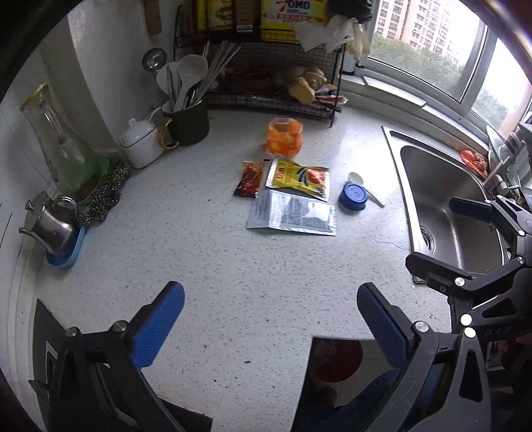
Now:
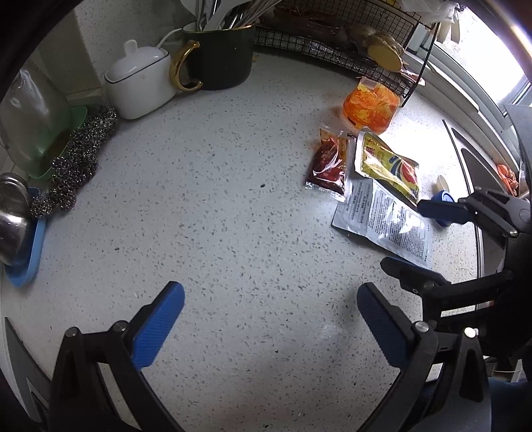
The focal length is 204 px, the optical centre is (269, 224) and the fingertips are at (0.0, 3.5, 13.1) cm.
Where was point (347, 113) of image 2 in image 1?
[268, 146]
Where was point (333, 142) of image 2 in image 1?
[252, 169]
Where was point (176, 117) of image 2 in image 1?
[165, 165]
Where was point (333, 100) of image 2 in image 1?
[263, 138]
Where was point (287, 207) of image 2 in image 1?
[221, 209]
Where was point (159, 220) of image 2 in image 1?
[156, 222]
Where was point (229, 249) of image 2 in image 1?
[189, 233]
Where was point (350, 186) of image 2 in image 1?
[259, 195]
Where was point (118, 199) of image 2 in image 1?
[134, 214]
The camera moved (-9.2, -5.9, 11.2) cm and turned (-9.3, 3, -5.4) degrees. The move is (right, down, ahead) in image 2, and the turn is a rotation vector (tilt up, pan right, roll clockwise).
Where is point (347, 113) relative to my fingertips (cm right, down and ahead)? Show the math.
Match in image 1: (268, 146)
Lens distortion: too large to triangulate
Depth ≈ 19.4 cm
Right of the camera ≈ 8.8 cm
Down from the camera ≈ -12.6 cm
Offset = (right, down, depth) - fingertips = (8.8, -12.6, 19.4) - (0.0, 3.5, 13.1) = (8.8, -16.1, 6.3) cm
Is that point where the fingertips would close? no
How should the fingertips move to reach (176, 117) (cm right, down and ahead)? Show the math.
Match in image 1: (165, 165)
Lens distortion: too large to triangulate
Depth ≈ 18.2 cm
Right of the camera ≈ -10.0 cm
Down from the camera ≈ -11.6 cm
Offset = (right, down, depth) - fingertips = (-10.0, -11.6, 18.2) - (0.0, 3.5, 13.1) = (-10.0, -15.1, 5.1) cm
Is that point where the fingertips would close? no
